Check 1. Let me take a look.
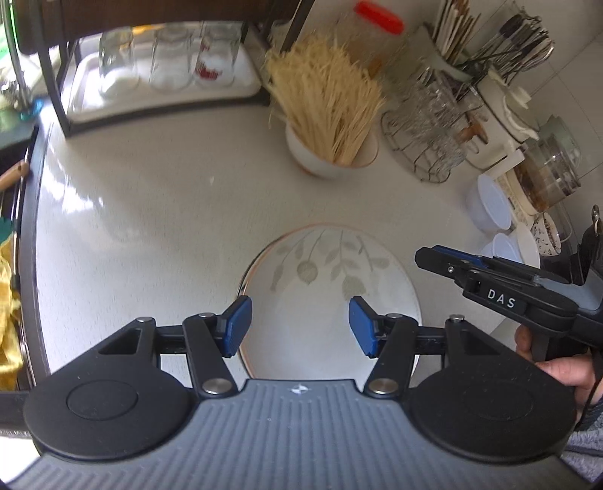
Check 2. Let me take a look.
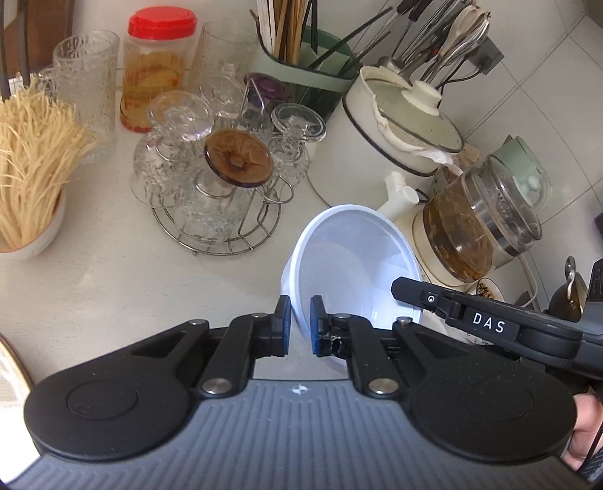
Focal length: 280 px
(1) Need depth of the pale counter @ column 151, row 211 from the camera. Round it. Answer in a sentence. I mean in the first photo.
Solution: Seen from the camera, the pale counter @ column 151, row 211 lies at a depth of 26 cm.
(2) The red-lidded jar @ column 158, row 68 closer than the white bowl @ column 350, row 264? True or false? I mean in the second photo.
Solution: false
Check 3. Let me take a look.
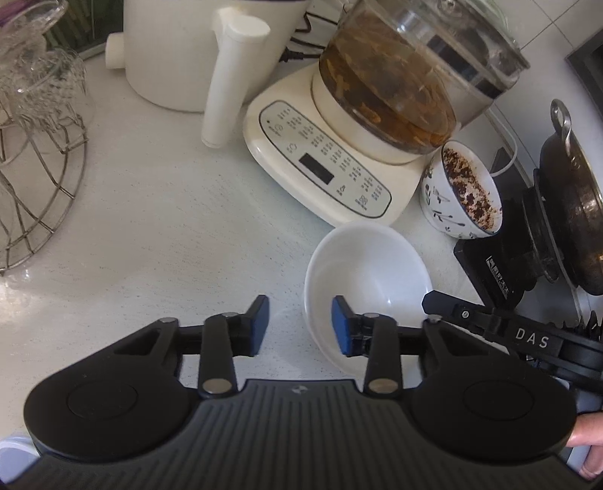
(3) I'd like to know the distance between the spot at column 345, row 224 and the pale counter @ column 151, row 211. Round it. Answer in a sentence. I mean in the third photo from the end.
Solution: The direct distance between the spot at column 345, row 224 and the pale counter @ column 151, row 211 works out to 23 cm.
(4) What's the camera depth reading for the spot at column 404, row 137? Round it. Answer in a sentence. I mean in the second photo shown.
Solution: Along the camera's viewing axis, the spot at column 404, row 137 is 29 cm out.
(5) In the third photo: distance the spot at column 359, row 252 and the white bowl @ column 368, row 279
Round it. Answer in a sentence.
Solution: In the real scene, the spot at column 359, row 252 and the white bowl @ column 368, row 279 are separated by 3 cm, point to point.
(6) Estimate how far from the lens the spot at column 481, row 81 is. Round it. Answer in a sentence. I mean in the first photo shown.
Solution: The distance from the camera to the spot at column 481, row 81 comes out to 45 cm.
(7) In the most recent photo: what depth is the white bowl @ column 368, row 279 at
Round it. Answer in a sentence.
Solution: Seen from the camera, the white bowl @ column 368, row 279 lies at a depth of 25 cm.
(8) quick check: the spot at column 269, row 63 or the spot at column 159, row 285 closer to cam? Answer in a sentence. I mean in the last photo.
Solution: Of the spot at column 269, row 63 and the spot at column 159, row 285, the shallower in depth is the spot at column 159, row 285.
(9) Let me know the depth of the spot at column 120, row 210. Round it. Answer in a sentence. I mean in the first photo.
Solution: The distance from the camera to the spot at column 120, row 210 comes out to 25 cm.
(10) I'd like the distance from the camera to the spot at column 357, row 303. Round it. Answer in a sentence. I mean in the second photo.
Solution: The spot at column 357, row 303 is at a depth of 22 cm.
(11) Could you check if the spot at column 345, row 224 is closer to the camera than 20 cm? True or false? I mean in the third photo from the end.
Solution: false
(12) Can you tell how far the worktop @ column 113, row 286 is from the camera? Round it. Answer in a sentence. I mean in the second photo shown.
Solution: The range from the camera to the worktop @ column 113, row 286 is 24 cm.
